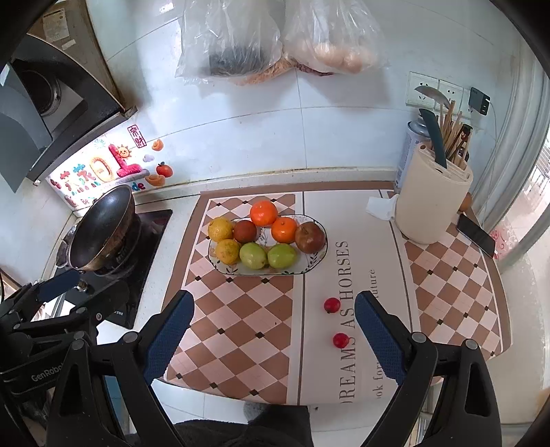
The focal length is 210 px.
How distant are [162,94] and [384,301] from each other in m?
0.707

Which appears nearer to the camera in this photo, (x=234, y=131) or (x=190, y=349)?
(x=190, y=349)

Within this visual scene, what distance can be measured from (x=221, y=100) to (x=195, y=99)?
2.63 inches

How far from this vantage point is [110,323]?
1.440 feet

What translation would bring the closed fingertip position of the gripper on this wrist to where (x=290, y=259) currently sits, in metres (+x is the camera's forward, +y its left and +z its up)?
(0.304, -0.034, -0.017)

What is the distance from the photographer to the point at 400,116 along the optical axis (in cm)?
41.0

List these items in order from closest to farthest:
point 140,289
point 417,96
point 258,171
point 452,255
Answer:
point 417,96, point 452,255, point 140,289, point 258,171

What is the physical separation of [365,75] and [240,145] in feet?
1.217

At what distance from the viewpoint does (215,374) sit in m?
0.350

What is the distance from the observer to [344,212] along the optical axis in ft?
1.757

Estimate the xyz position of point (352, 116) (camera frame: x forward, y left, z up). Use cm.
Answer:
(43.8, -19.4, 28.8)

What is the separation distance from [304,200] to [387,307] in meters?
0.352

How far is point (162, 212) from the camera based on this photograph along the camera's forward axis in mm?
661

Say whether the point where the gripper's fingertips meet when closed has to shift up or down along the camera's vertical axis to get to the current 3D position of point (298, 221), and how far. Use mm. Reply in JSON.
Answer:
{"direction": "up", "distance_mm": 66}

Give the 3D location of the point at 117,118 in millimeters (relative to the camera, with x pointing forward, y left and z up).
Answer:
(349, 375, 275)

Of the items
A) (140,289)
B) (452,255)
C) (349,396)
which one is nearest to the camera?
(349,396)

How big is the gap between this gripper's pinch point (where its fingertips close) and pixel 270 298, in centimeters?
32.2

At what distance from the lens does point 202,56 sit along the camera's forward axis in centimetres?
24.0

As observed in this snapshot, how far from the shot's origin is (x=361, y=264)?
442mm

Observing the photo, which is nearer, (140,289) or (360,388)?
(360,388)

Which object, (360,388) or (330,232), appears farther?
(330,232)

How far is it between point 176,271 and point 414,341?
0.549m

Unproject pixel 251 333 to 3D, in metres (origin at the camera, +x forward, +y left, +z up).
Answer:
(0.395, 0.045, -0.202)

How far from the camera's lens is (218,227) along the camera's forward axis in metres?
0.477

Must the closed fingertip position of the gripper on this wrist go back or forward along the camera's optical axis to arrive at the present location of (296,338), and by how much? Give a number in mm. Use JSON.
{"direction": "forward", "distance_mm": 246}

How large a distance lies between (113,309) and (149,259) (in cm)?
50.7

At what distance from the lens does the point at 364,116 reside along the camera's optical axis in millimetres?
434
